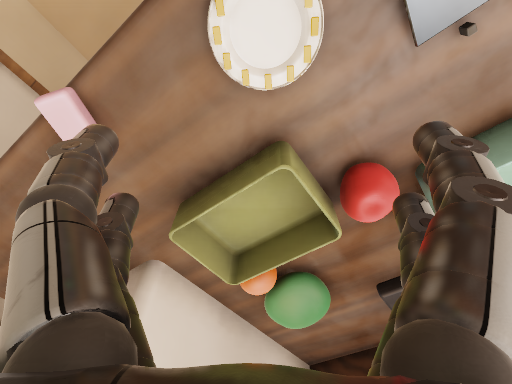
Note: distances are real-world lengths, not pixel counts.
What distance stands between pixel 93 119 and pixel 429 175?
0.239 metres

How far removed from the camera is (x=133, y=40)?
0.195 metres

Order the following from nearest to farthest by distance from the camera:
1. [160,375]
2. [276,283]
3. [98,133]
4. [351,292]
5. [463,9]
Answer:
[160,375]
[98,133]
[463,9]
[276,283]
[351,292]

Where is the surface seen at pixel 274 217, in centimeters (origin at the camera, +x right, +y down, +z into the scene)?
(1.9, 2.6, 28.8)

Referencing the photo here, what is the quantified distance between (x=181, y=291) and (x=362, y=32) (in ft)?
1.048

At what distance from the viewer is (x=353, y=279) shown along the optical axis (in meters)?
0.352

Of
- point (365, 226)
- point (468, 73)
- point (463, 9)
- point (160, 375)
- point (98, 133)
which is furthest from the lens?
point (365, 226)

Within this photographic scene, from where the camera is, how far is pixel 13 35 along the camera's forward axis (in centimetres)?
84.9

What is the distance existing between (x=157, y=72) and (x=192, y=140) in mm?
58

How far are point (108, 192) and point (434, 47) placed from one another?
0.986 ft

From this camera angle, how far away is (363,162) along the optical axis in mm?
251

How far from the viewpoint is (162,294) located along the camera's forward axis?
314 mm

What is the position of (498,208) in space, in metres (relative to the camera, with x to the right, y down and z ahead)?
(0.057, 0.004, 0.065)

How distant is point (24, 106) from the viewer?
90.5 centimetres

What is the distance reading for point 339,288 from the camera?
1.193ft

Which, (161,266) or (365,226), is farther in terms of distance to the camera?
(161,266)

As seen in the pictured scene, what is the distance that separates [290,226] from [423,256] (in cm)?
23.4

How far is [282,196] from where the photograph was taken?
0.890ft

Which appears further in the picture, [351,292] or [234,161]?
[351,292]

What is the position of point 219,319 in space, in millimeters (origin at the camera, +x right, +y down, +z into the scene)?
(-49, 170, 370)

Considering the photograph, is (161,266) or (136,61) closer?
(136,61)

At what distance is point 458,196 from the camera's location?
0.071 metres

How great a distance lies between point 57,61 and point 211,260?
0.980 metres
